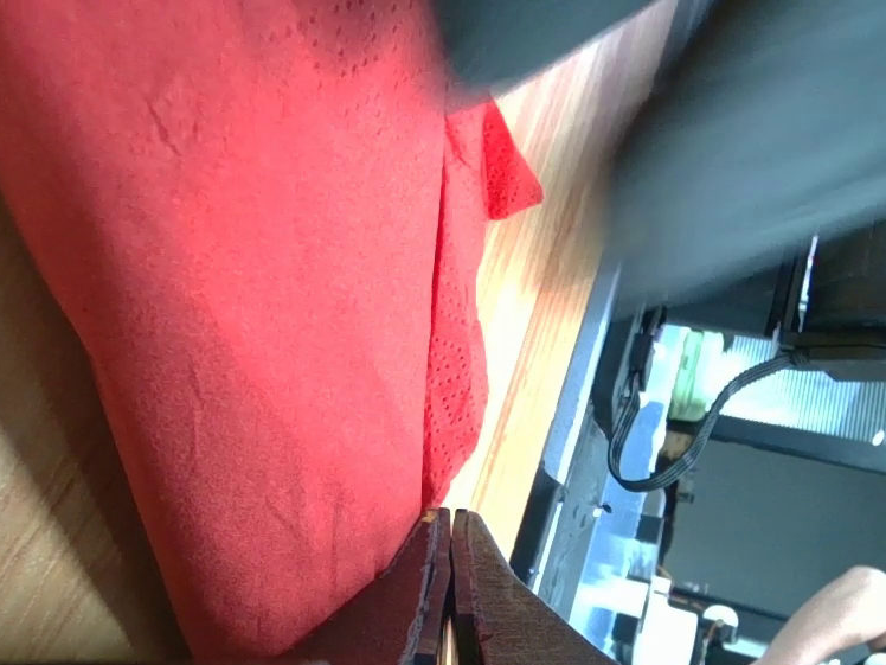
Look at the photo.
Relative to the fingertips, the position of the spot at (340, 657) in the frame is lower.
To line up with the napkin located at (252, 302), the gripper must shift left.
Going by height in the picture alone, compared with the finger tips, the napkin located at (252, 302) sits higher.
